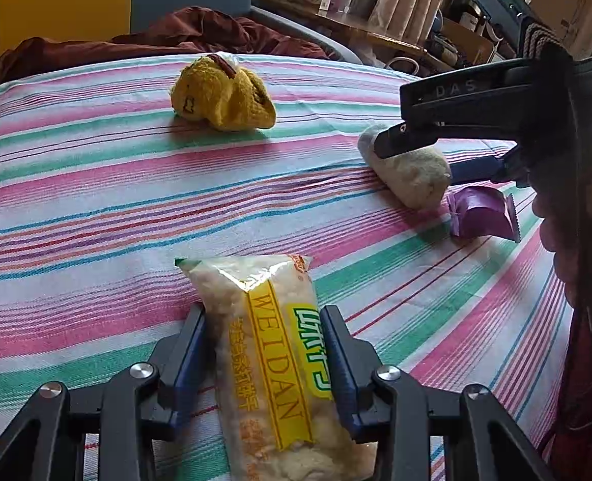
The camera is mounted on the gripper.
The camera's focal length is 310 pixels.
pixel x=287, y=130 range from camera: 24.8 cm
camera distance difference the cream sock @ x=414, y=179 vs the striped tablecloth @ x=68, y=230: 8.2 cm
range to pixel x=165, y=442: 8.2 cm
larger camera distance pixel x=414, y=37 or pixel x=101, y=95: pixel x=414, y=37
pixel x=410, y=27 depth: 128.6 cm
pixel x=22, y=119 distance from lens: 16.5 cm
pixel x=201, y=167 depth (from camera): 18.4 cm
